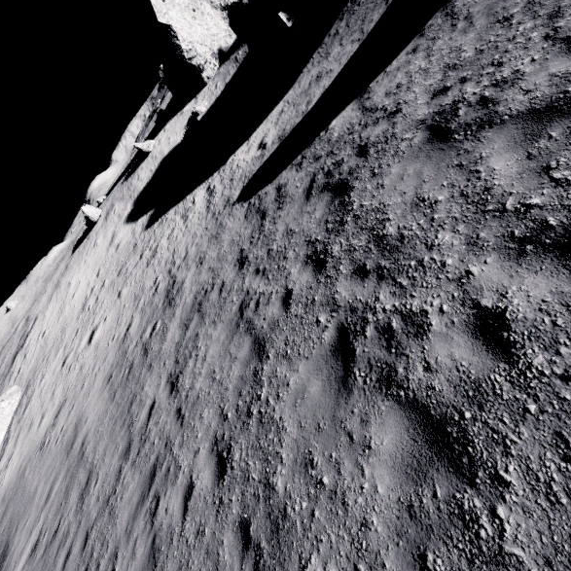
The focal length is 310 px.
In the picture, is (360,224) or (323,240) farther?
(323,240)

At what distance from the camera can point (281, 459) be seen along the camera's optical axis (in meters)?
4.41

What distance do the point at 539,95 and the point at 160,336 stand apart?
12.3m

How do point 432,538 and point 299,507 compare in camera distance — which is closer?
point 432,538

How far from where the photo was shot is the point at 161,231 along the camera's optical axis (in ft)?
71.2

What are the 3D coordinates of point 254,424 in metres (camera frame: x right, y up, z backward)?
(-0.52, -2.36, -5.31)

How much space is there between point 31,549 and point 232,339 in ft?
34.9

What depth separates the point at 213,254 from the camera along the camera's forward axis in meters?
12.8

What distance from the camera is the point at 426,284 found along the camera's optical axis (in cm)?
396

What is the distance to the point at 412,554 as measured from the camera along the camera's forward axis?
264 centimetres

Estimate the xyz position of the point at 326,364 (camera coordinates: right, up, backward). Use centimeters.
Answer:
(62, -118, -465)

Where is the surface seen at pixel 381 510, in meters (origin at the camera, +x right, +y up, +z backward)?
(0.94, -2.18, -3.01)

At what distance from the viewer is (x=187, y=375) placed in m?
8.60

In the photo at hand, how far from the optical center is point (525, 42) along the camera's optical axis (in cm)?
480

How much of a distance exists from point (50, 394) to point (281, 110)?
846 inches

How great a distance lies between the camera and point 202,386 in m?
7.57

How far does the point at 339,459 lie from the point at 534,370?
2.25m

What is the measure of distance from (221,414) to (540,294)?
5.64 m

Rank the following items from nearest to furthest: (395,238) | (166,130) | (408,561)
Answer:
(408,561) < (395,238) < (166,130)

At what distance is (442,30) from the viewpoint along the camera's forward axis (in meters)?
7.44

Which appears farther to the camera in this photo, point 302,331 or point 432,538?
point 302,331

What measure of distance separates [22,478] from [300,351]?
716 inches

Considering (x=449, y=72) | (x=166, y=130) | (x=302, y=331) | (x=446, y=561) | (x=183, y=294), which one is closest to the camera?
(x=446, y=561)
